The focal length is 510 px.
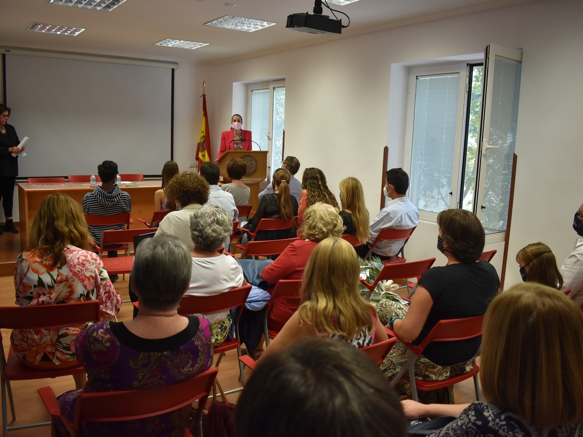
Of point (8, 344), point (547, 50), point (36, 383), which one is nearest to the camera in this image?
point (36, 383)

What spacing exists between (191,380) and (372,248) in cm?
339

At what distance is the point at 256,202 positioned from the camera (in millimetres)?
7878

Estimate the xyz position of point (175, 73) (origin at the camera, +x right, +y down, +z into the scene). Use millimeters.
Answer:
(-2374, -2958, 10408)

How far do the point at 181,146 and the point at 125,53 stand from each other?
2.11 m

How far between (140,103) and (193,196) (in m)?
6.91

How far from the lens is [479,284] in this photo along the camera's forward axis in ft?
8.30

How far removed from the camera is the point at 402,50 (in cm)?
643

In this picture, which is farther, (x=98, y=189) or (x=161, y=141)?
(x=161, y=141)

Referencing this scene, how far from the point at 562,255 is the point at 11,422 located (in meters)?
4.60

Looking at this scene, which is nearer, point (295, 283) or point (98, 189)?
point (295, 283)

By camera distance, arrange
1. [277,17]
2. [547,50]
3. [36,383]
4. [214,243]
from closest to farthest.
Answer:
[214,243], [36,383], [547,50], [277,17]

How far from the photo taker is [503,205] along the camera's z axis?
5.31 metres

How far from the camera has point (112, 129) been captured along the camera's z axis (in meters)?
9.84

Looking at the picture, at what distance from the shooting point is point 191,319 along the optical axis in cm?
183

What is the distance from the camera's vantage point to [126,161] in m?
10.1

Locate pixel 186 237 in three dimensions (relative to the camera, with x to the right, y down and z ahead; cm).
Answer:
(-74, 14, 360)

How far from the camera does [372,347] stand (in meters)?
2.09

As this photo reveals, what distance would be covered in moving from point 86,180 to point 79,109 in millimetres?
2745

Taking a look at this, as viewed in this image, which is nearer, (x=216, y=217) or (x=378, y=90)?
(x=216, y=217)

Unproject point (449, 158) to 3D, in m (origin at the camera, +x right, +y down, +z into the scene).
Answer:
(1.96, -0.74, 6.35)

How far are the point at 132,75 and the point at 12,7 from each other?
12.4 feet

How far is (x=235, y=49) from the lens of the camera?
8991mm
